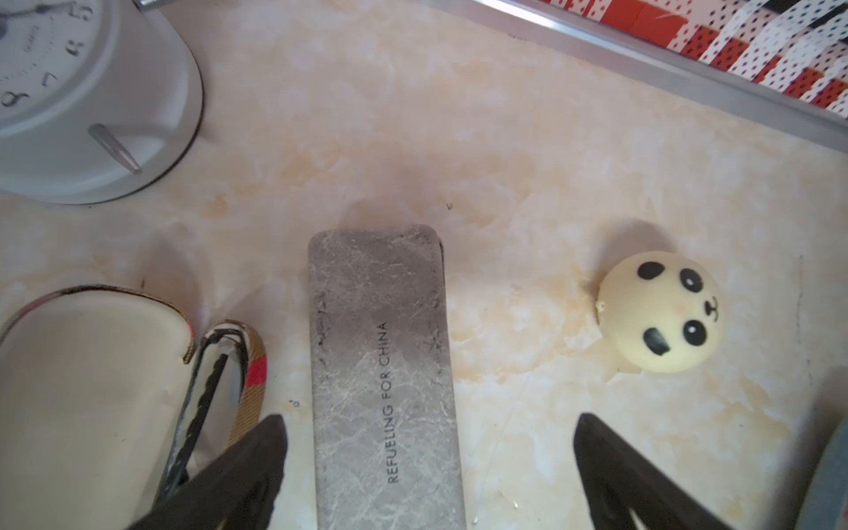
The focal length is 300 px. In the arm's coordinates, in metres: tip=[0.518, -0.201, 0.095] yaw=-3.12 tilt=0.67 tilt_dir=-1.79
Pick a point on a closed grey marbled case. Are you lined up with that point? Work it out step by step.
Closed grey marbled case: pixel (381, 367)
Where the gripper would land, going straight down: (409, 394)
Error right in the picture ≈ -0.014 m
Error up in the picture ≈ 0.012 m
Picture right, in the arm's axes = (cos(yaw), sin(yaw)) = (cos(-3.12), sin(-3.12)) = (-1.000, -0.022)
Picture up, in the arm's axes = (-sin(yaw), cos(yaw)) = (0.022, -1.000)
Move = error right × picture right + error up × picture up = -0.014 × (-1.000, -0.022) + 0.012 × (0.022, -1.000) = (0.014, -0.012) m
New position = tip + move = (0.518, -0.201) + (0.014, -0.012) = (0.532, -0.213) m
Length of the move = √(0.014² + (-0.012)²) = 0.018 m
Lined up (within 0.02 m)? 0.018 < 0.02, so yes
